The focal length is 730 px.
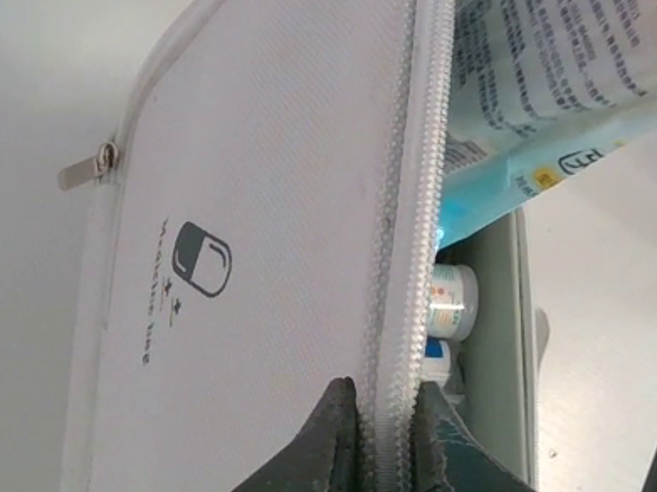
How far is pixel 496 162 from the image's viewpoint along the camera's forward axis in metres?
0.168

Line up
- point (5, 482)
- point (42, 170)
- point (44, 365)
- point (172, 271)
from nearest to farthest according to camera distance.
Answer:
point (172, 271) < point (5, 482) < point (44, 365) < point (42, 170)

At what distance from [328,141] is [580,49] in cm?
5.8

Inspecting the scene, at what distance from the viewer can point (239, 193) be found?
8.09 inches

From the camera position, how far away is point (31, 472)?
1.223ft

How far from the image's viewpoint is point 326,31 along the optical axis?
0.187 m

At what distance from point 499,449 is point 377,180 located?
0.909ft

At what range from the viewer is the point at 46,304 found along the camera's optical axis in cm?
40.4

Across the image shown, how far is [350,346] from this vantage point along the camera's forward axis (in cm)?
14.1

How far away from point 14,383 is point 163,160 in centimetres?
18.6

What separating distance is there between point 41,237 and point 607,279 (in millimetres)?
366

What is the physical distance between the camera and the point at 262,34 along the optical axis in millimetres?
224

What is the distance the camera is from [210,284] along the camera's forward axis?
0.208 metres

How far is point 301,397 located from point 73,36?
0.372 meters

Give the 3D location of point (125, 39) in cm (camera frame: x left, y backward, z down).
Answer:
(12.2, -46.7, -12.5)

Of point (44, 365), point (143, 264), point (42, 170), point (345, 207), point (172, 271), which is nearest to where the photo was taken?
point (345, 207)

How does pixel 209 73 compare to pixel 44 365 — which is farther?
pixel 44 365

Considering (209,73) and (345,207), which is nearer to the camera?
(345,207)

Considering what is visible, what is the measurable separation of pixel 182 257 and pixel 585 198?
0.370 meters

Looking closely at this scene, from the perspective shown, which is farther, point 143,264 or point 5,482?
point 5,482

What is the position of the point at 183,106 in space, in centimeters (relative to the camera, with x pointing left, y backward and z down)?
(5.0, -26.8, -4.9)

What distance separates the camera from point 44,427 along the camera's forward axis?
38.2 centimetres

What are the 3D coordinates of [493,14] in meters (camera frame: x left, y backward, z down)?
(-0.038, -0.166, -0.052)
